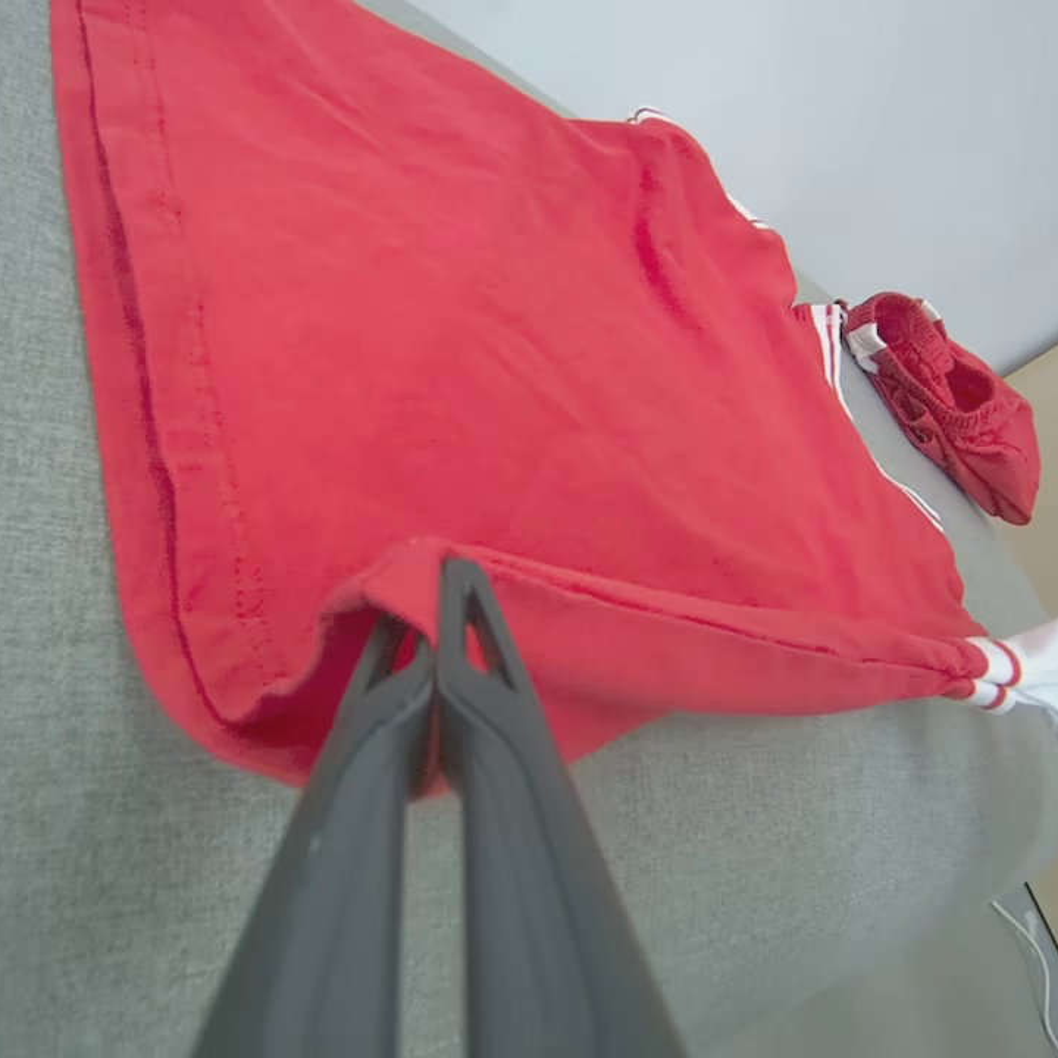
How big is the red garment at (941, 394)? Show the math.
Physical span ≈ 18.3 cm
Edge pixels: (853, 308), (1037, 487)
Span in the image = √((1037 − 853)² + (487 − 308)²) = 257 px
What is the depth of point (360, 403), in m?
0.183
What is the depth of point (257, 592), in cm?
14.5
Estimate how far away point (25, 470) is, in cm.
12.5
